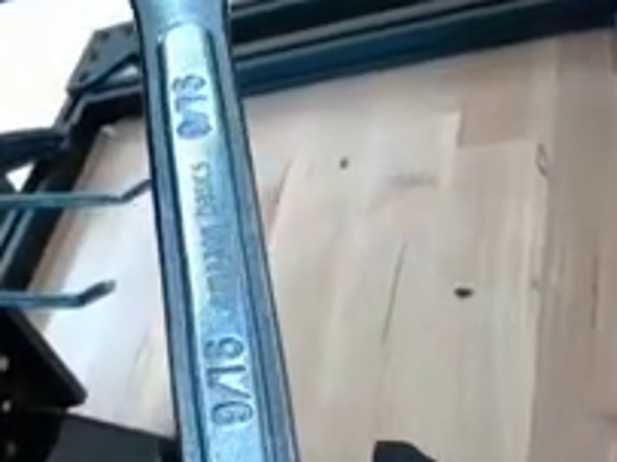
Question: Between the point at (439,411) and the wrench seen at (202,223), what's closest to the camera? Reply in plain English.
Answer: The wrench seen at (202,223) is the nearer one.

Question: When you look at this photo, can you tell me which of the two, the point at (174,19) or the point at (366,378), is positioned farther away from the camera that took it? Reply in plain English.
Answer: The point at (366,378) is more distant.

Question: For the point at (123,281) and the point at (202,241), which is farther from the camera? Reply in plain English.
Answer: I think the point at (123,281).

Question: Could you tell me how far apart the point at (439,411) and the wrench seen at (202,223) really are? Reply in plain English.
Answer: That's roughly 29.0 cm.

